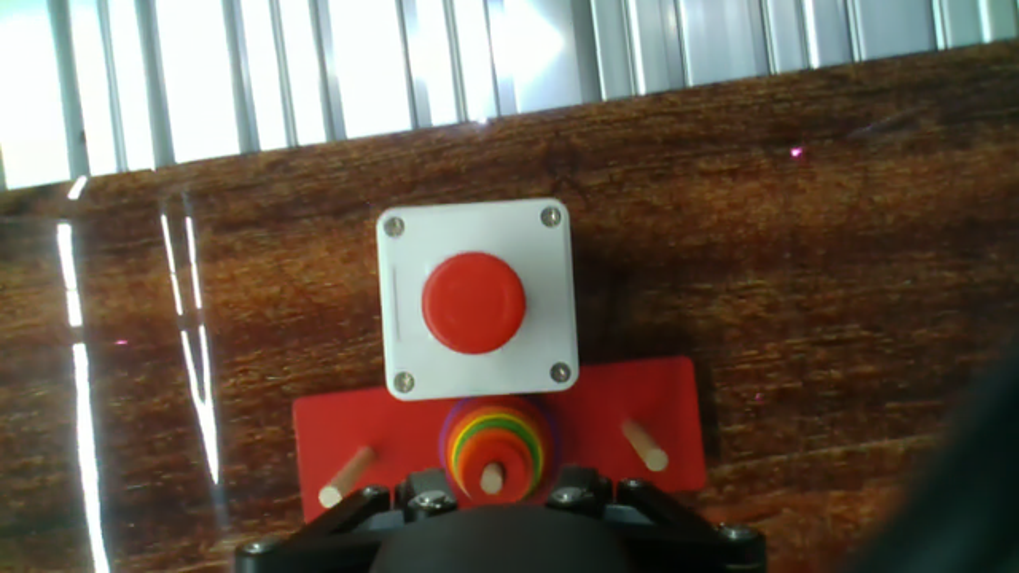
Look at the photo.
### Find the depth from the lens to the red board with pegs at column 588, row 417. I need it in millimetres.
325

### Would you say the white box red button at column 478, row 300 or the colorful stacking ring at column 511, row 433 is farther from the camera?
colorful stacking ring

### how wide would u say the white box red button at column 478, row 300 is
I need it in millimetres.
70

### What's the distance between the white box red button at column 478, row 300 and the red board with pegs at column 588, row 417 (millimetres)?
114

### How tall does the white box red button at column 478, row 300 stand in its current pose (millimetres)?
99

